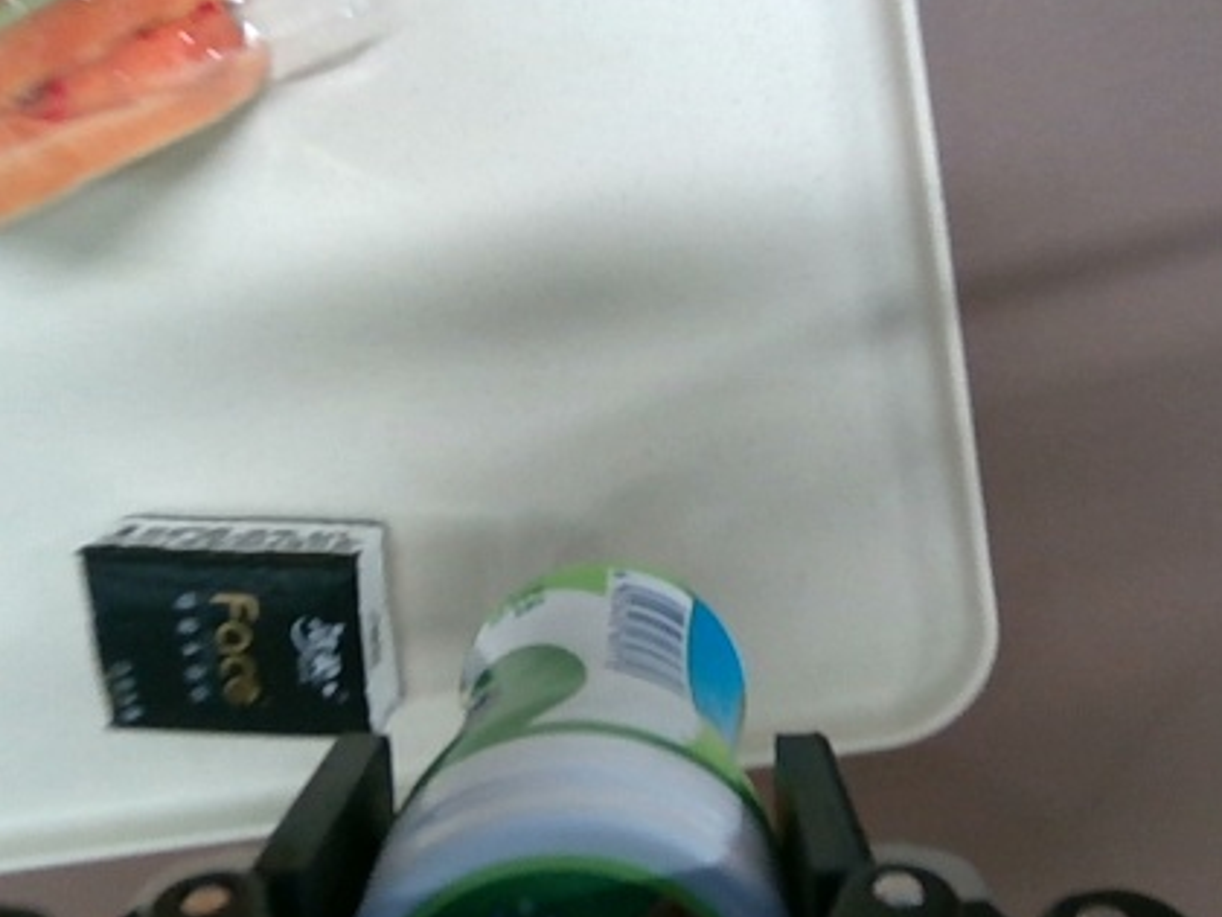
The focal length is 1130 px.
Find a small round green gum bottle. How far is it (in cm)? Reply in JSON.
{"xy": [568, 860], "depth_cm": 11.9}
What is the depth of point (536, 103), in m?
0.266
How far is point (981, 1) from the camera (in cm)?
25.6
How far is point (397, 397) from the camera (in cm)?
28.9
